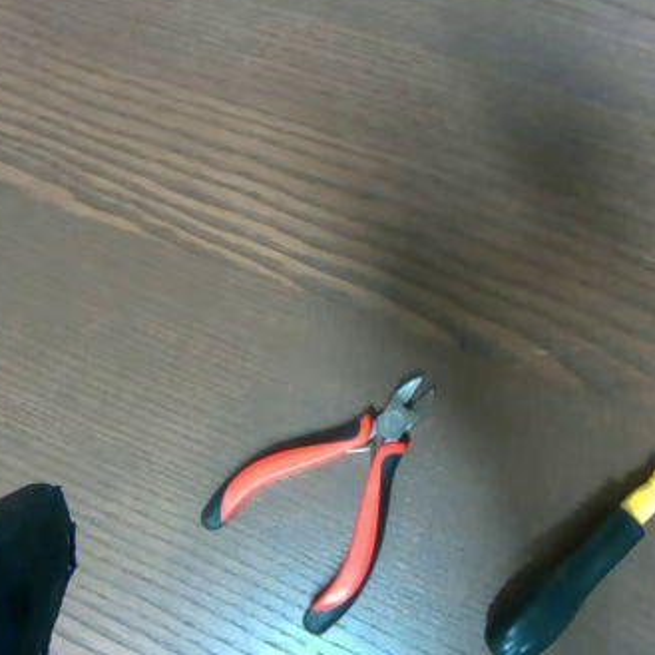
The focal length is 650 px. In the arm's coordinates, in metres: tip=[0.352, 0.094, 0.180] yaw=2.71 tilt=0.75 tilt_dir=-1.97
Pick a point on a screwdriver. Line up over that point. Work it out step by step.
Screwdriver: pixel (528, 622)
Spot straight below the gripper: (397, 504)
Gap right in the picture ~ 0.051 m
Gap up in the picture ~ -0.045 m
Picture right, in the arm's axes = (cos(yaw), sin(yaw)) = (cos(2.71), sin(2.71)) = (-0.908, 0.418)
Picture up, in the arm's axes = (-sin(yaw), cos(yaw)) = (-0.418, -0.908)
Move = gap right * picture right + gap up * picture up = 0.051 * (-0.908, 0.418) + (-0.045) * (-0.418, -0.908) = (-0.027, 0.062) m
Target = tip + move = (0.352, 0.094) + (-0.027, 0.062) = (0.325, 0.156) m
Length of the move = sqrt((-0.027)**2 + 0.062**2) = 0.068 m
Lined up to begin with (within 0.02 m)? 0.068 >= 0.02, so no
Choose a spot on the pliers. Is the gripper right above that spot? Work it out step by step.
Pliers: pixel (377, 433)
Spot straight below the gripper: (397, 504)
Gap right in the picture ~ -0.009 m
Gap up in the picture ~ 0.029 m
Picture right, in the arm's axes = (cos(yaw), sin(yaw)) = (cos(2.71), sin(2.71)) = (-0.908, 0.418)
Picture up, in the arm's axes = (-sin(yaw), cos(yaw)) = (-0.418, -0.908)
Move = gap right * picture right + gap up * picture up = -0.009 * (-0.908, 0.418) + 0.029 * (-0.418, -0.908) = (-0.004, -0.030) m
Target = tip + move = (0.352, 0.094) + (-0.004, -0.030) = (0.348, 0.064) m
Length of the move = sqrt((-0.004)**2 + (-0.030)**2) = 0.030 m
Lined up (within 0.02 m)? 0.030 >= 0.02, so no
